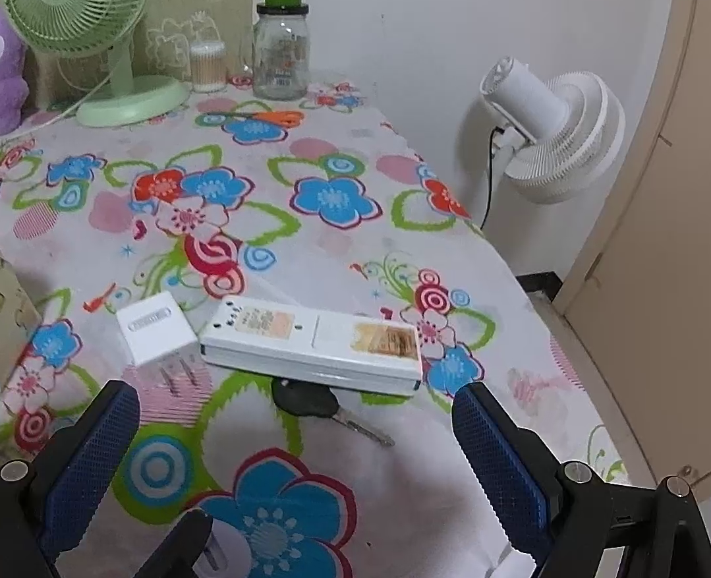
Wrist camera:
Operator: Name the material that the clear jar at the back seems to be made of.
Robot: Glass
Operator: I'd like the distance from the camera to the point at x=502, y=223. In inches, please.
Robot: 42.5
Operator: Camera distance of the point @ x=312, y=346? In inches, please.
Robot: 8.4
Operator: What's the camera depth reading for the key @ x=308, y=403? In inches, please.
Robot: 8.5
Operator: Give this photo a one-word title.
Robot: Tabletop
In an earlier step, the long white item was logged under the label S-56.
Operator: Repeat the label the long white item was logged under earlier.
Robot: S-56
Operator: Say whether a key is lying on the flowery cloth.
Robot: Yes, it is.
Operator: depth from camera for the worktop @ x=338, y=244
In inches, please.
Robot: 12.4
